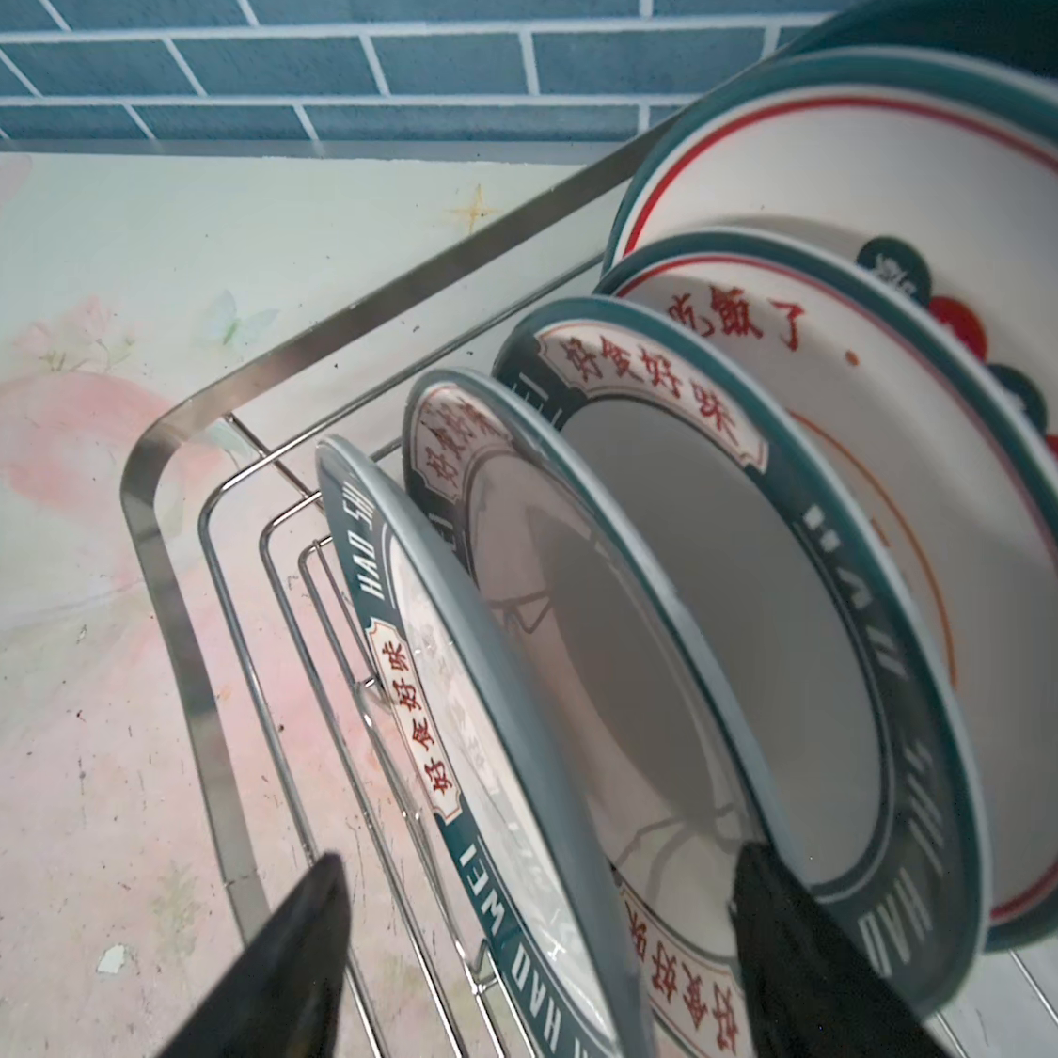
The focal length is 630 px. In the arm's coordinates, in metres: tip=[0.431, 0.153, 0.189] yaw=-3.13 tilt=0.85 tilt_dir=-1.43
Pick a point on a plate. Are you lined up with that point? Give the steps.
Plate: pixel (942, 460)
Spot straight below the gripper: (591, 821)
Error right in the picture ≈ 0.075 m
Error up in the picture ≈ 0.062 m
Picture right, in the arm's axes = (cos(yaw), sin(yaw)) = (cos(-3.13), sin(-3.13)) = (-1.000, -0.012)
Picture up, in the arm's axes = (-sin(yaw), cos(yaw)) = (0.012, -1.000)
Move = error right × picture right + error up × picture up = 0.075 × (-1.000, -0.012) + 0.062 × (0.012, -1.000) = (-0.074, -0.063) m
Goal = tip + move = (0.431, 0.153) + (-0.074, -0.063) = (0.357, 0.090) m
Length of the move = √((-0.074)² + (-0.063)²) = 0.097 m
Lined up (within 0.02 m)? 0.097 ≥ 0.02, so no
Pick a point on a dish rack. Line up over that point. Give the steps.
Dish rack: pixel (252, 608)
Spot straight below the gripper: (591, 821)
Error right in the picture ≈ -0.158 m
Error up in the picture ≈ 0.087 m
Picture right, in the arm's axes = (cos(yaw), sin(yaw)) = (cos(-3.13), sin(-3.13)) = (-1.000, -0.012)
Picture up, in the arm's axes = (-sin(yaw), cos(yaw)) = (0.012, -1.000)
Move = error right × picture right + error up × picture up = -0.158 × (-1.000, -0.012) + 0.087 × (0.012, -1.000) = (0.159, -0.085) m
Goal = tip + move = (0.431, 0.153) + (0.159, -0.085) = (0.590, 0.068) m
Length of the move = √(0.159² + (-0.085)²) = 0.180 m
Lined up before the move (within 0.02 m)? 0.180 ≥ 0.02, so no
